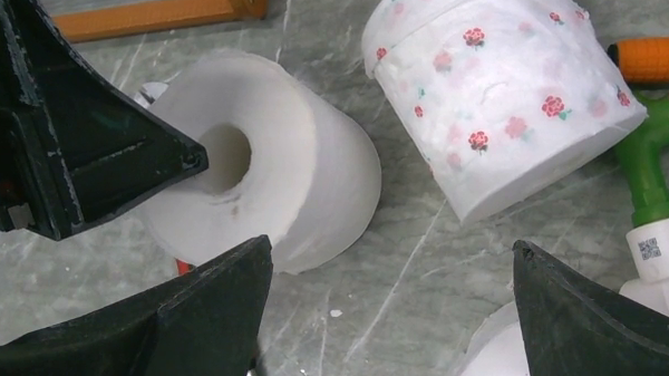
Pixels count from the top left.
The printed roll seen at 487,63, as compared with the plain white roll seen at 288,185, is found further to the right in the image.
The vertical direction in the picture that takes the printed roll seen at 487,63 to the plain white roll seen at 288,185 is down.
